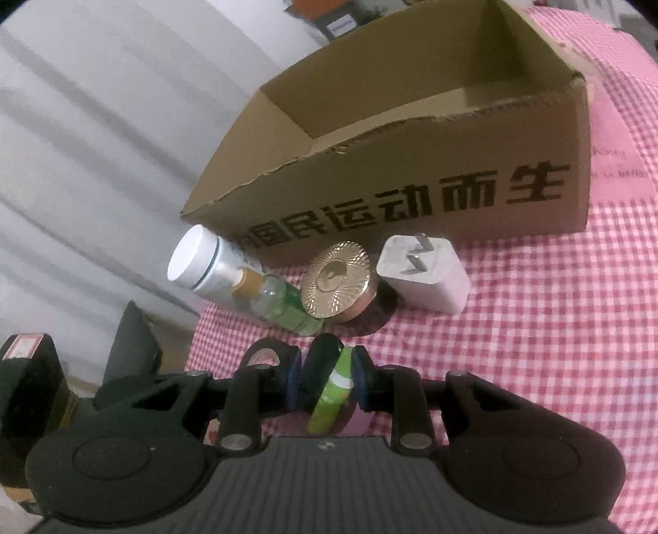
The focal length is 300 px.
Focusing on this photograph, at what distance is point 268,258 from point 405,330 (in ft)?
0.509

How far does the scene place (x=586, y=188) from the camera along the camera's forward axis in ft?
0.372

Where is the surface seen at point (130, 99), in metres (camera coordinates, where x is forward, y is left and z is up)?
(0.871, 0.762, 0.714)

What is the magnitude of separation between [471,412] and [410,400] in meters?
0.017

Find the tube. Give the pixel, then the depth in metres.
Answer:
(334, 390), 0.124 metres

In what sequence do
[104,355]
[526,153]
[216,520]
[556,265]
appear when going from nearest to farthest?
[216,520] < [526,153] < [556,265] < [104,355]

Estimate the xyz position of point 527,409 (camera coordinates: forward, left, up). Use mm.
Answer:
(60, -49, -31)

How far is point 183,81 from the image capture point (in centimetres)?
100.2

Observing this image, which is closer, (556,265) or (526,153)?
(526,153)

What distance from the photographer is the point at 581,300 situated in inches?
5.24

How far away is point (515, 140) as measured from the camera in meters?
0.107

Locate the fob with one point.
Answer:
[321, 370]

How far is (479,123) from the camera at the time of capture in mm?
106

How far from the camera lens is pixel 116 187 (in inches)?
35.92

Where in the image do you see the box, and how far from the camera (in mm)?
(411,173), 147 mm

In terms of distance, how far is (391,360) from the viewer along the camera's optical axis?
7.65 inches

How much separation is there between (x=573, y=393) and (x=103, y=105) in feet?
4.568

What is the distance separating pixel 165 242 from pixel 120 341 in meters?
0.456

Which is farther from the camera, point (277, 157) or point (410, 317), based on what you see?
point (277, 157)

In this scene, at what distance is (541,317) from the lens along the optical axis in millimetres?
146
